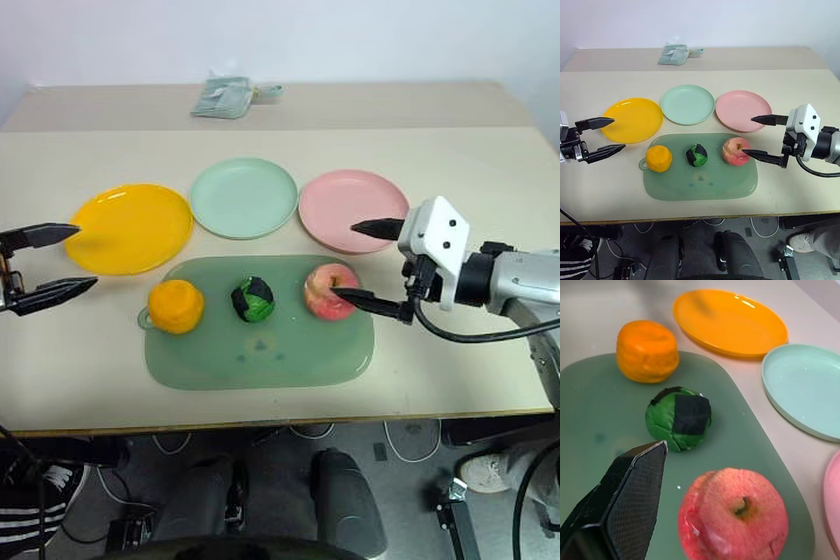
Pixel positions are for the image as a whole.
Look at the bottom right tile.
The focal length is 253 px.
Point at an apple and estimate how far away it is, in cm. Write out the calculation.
Position in the image: (733, 523)
Endpoints: (678, 524), (788, 524)
Size in pixels = 788 - 678 = 110 px
Actual size ≈ 7.6 cm
Depth = focal length × actual size / size in pixels = 253 × 7.6 / 110 = 17.5 cm
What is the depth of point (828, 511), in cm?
24.1
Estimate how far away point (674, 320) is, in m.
0.412
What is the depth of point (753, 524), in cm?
16.3
